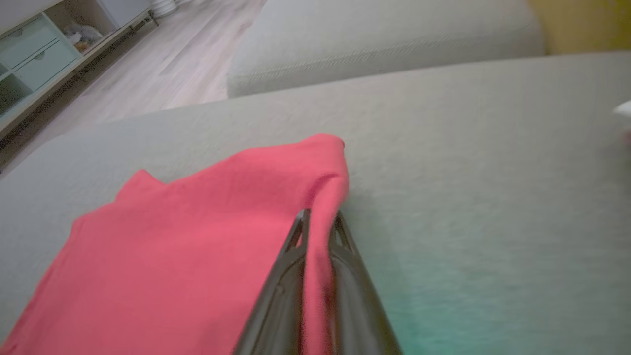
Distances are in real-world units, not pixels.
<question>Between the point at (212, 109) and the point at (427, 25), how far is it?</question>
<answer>Somewhere around 33.2 cm.</answer>
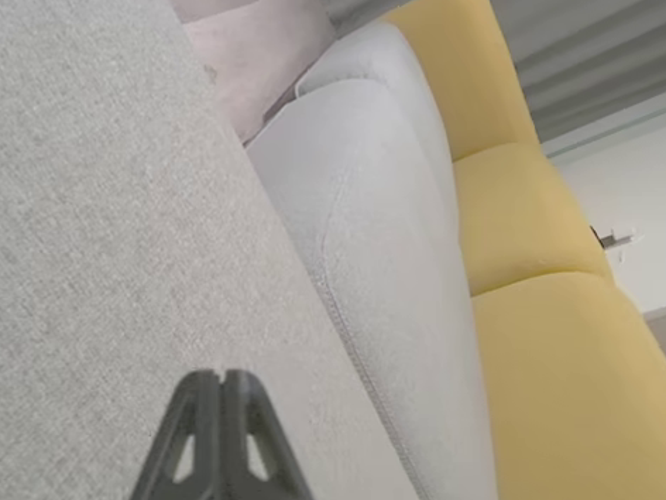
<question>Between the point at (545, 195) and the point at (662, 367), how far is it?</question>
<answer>Somewhere around 95.4 cm.</answer>
